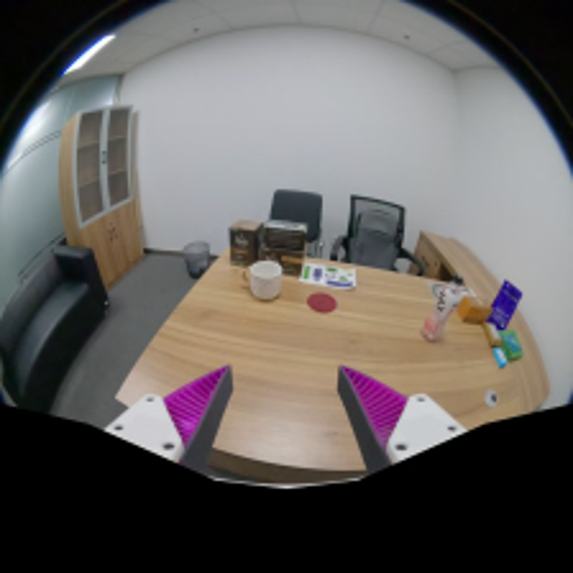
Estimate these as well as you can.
Q1. Tell me which of the red coaster seen at (326, 303) and the spot seen at (441, 305) is more distant from the lens.
A1. Of the red coaster seen at (326, 303) and the spot seen at (441, 305), the camera is farther from the red coaster.

Q2. How far into the scene is the point at (141, 228), counting from the camera, in centimeters?
A2. The distance between the lens and the point at (141, 228) is 217.5 centimetres.

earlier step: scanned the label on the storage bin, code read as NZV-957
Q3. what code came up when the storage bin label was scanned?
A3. NZV-957

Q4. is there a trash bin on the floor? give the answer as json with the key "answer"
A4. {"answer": "yes"}

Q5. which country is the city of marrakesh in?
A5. morocco

Q6. How far does the camera sit from the white cup seen at (264, 280), in centimeters?
A6. From where the picture was taken, the white cup seen at (264, 280) is about 59.9 centimetres away.

Q7. I need to know: is the point at (167, 251) nearer the camera than the table seen at (244, 359) is? Return a boolean.
A7. False

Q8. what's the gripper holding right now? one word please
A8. nothing

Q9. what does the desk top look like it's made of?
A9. wood or wood laminate

